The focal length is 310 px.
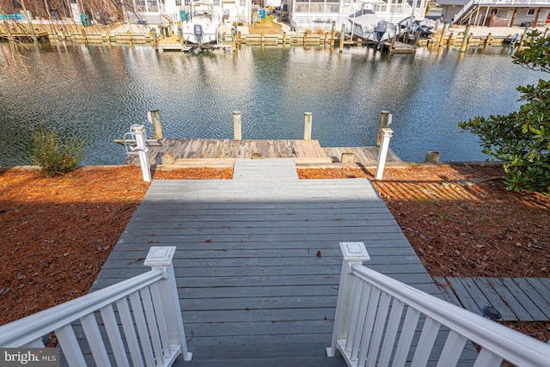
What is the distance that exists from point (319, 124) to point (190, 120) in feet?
18.2

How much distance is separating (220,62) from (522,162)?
22.1 meters

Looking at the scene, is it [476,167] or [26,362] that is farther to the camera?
[476,167]

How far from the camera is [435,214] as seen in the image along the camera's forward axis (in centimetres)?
504

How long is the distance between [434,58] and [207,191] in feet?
88.3

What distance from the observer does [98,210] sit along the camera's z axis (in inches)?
199

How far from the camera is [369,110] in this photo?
1431cm

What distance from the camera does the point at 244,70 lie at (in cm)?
2131

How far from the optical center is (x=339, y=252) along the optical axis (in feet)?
13.2

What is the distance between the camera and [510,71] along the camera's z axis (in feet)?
67.9

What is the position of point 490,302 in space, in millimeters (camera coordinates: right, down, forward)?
(2410, 1328, 3418)

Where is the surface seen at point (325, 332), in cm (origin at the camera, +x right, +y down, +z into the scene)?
(49, 144, 295)

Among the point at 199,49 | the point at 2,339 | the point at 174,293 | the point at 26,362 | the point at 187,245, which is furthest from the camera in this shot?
the point at 199,49

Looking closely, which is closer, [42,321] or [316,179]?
[42,321]

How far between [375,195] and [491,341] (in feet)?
15.0

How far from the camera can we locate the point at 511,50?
92.7 ft

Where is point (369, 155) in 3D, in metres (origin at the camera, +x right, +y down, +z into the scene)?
(2.73, -0.80, 8.84)

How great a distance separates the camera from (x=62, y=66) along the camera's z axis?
67.6 ft

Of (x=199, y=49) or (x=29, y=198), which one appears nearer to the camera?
(x=29, y=198)

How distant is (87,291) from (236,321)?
181 centimetres

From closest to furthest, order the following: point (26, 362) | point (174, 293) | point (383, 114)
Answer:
point (26, 362), point (174, 293), point (383, 114)

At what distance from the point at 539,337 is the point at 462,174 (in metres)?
4.11

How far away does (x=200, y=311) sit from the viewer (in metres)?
3.17
